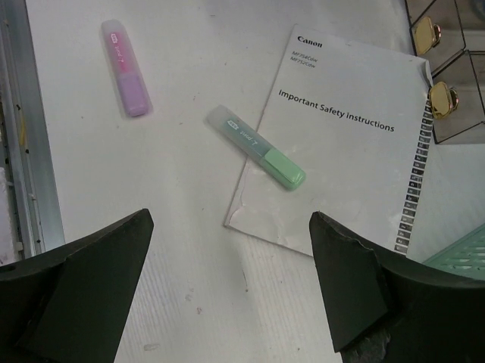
If this photo were rotated 180 degrees, would the purple highlighter near column 125, row 66 end up right of centre?
[1] no
[2] yes
[2]
Which way should the camera pan to bring the purple highlighter near column 125, row 66 to the middle of the frame: left or right?
[1] right
[2] left
[2]
Which side should I shove the booklet near column 345, row 147 from, left or right, so it slides out of the frame across the more distant side edge?
[1] left
[2] right
[2]
Does nudging the booklet near column 345, row 147 on its right side, as the camera sees it, move it farther or closer, relative to the green highlighter near column 258, row 146?
[1] closer
[2] farther
[1]
Using top-left origin pixel coordinates, which of the green highlighter near column 258, row 146 or the purple highlighter near column 125, row 66 has the minimum vertical coordinate?
[1] the green highlighter
[2] the purple highlighter
[2]
